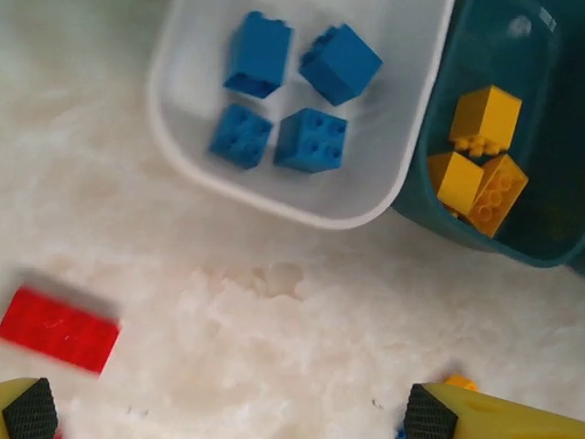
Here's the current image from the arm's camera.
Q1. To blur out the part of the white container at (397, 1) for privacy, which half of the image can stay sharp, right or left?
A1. left

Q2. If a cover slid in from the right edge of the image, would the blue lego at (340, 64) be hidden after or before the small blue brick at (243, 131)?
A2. before

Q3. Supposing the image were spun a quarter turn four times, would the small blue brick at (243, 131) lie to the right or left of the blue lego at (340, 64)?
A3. left

